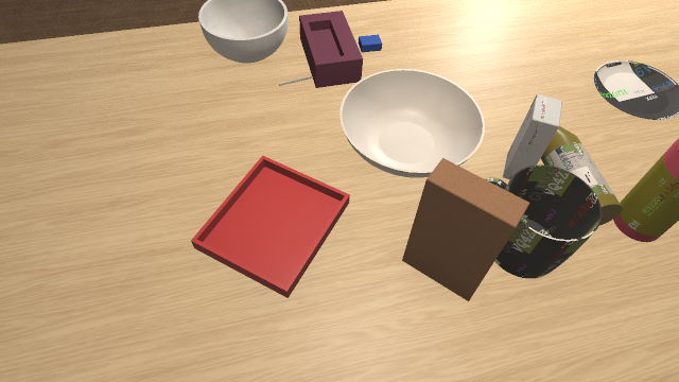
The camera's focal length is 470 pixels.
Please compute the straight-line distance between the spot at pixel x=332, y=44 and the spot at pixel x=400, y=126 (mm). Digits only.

184

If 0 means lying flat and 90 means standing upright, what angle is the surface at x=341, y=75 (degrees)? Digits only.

90

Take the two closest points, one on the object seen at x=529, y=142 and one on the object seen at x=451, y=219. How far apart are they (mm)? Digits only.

154

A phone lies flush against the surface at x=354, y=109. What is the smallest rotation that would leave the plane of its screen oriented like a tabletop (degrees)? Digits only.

55

